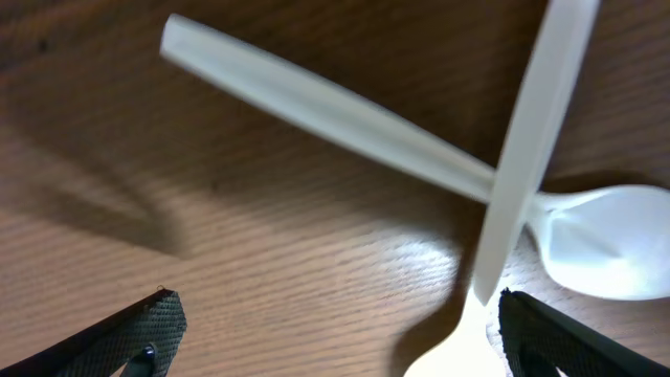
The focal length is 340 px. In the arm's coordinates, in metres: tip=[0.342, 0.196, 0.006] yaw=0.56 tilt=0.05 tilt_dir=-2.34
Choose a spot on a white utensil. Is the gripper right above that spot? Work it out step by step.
White utensil: at (599, 228)
Going straight down, the gripper lands at: (337, 268)
Error right in the image: about 0.074 m
Error up in the image: about 0.021 m
Image right, in the arm's axes = (cos(yaw), sin(yaw)) = (cos(0.56), sin(0.56)) = (0.847, 0.531)
Image up, in the arm's axes = (-sin(yaw), cos(yaw)) = (-0.531, 0.847)
Move = error right * image right + error up * image up = 0.074 * (0.847, 0.531) + 0.021 * (-0.531, 0.847) = (0.052, 0.057) m
Target = tip + move = (0.342, 0.196) + (0.052, 0.057) = (0.394, 0.253) m
Distance to move = sqrt(0.052^2 + 0.057^2) = 0.077 m
Lined up (within 0.02 m)? 0.077 >= 0.02, so no
